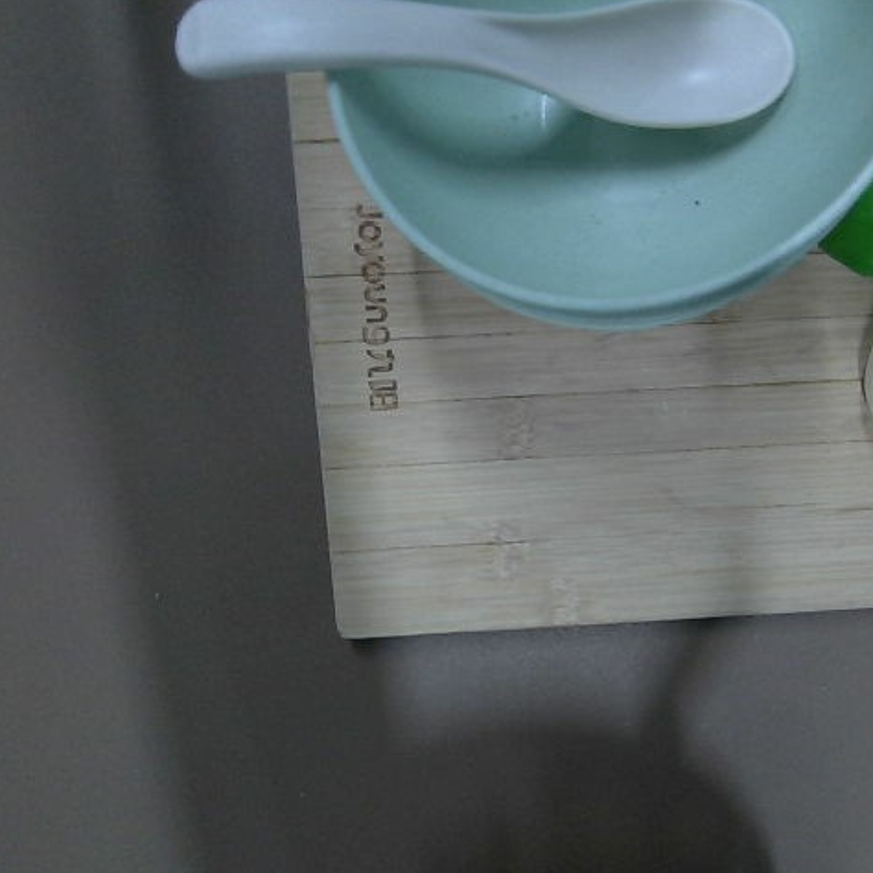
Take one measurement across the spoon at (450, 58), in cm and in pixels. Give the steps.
Real size ≈ 15.0 cm
Edge pixels: (179, 57), (792, 60)
Size in pixels = √((792 - 179)² + (60 - 57)²) = 613 px
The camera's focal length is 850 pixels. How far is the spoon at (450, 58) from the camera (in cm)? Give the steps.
Distance from the camera = focal length × real size / size in pixels = 850 × 15.0 / 613 = 20.8 cm
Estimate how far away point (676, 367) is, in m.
0.30
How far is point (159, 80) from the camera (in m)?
0.29
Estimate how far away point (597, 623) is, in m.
0.31
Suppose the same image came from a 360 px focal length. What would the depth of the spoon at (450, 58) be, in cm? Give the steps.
Distance from the camera = focal length × real size / size in pixels = 360 × 15.0 / 613 = 8.8 cm
